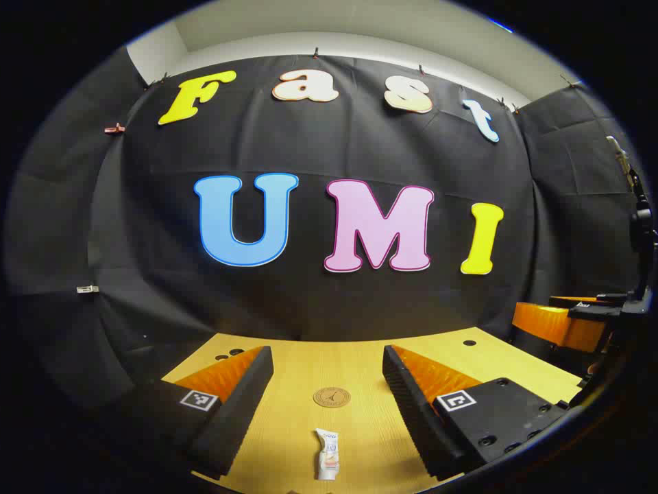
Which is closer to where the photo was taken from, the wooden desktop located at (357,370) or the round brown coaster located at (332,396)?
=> round brown coaster
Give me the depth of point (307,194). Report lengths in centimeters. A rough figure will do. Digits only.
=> 66
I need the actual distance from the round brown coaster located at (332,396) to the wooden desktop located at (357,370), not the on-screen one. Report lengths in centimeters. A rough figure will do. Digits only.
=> 14
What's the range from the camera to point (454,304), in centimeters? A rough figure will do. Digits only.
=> 71
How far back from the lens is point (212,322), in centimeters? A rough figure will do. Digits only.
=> 65
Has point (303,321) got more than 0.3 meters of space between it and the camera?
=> Yes
